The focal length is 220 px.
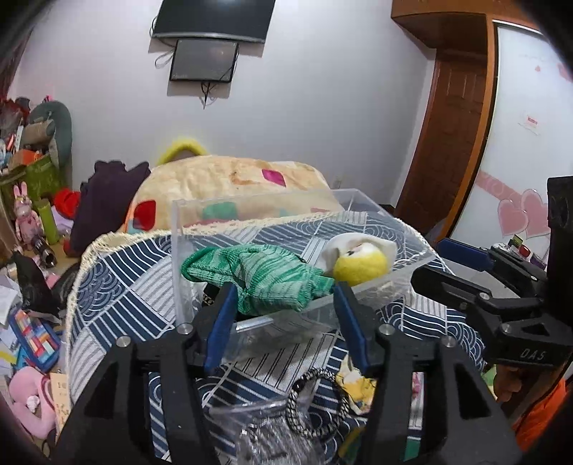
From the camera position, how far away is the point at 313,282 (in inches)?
5.98

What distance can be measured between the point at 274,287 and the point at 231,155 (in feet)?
4.90

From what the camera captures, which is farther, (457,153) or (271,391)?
(457,153)

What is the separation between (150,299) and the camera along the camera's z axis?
196 mm

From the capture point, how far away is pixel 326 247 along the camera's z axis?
0.24 m

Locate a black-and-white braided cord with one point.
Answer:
[304,404]

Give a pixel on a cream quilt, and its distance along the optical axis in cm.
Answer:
[229, 179], 67.7 cm

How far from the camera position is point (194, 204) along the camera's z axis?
0.23 m

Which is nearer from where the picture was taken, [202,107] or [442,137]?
[202,107]

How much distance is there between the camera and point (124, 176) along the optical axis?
1.886 ft

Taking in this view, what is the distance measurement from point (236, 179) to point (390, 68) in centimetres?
186.6

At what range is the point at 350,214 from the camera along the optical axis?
13.28 inches

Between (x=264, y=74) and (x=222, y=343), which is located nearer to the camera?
(x=222, y=343)

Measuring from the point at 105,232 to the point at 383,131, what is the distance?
216.3 centimetres

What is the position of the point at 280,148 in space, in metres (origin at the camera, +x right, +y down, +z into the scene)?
(-0.043, -0.622, 1.565)

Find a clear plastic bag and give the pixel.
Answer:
[258, 426]

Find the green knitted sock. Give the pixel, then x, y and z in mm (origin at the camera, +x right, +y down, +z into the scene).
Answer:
(265, 277), at (-14, 30, 139)

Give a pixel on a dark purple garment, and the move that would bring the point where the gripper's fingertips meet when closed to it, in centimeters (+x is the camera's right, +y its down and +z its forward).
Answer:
[104, 200], offset (-52.8, -12.4, 34.1)

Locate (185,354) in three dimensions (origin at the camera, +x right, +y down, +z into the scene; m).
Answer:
(-0.036, 0.044, 0.063)

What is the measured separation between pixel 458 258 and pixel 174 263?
239 mm

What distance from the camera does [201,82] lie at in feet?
3.56

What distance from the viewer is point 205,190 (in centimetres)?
61.6

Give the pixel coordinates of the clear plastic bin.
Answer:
(272, 320)
